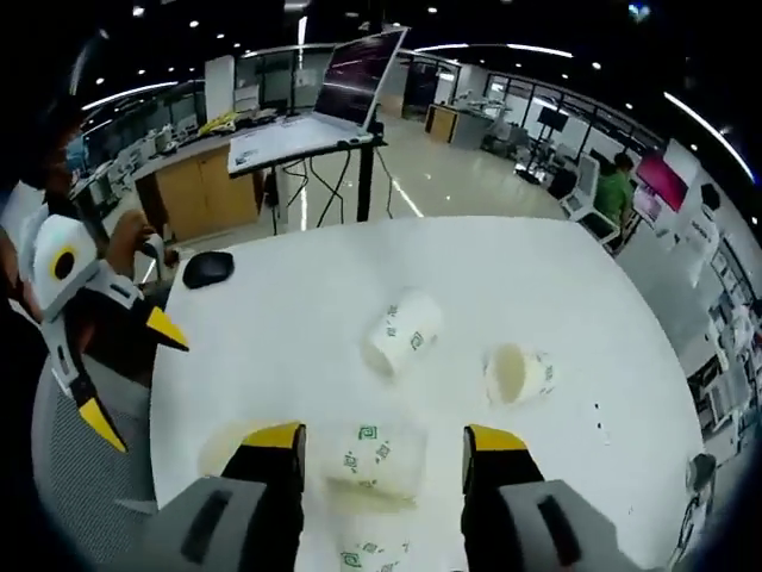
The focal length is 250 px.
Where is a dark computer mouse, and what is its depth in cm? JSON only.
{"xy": [207, 268], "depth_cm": 32.8}
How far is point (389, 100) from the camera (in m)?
4.362
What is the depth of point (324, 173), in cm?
234.8
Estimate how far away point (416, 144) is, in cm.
350.7
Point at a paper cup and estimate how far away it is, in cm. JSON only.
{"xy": [408, 327], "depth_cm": 25.1}
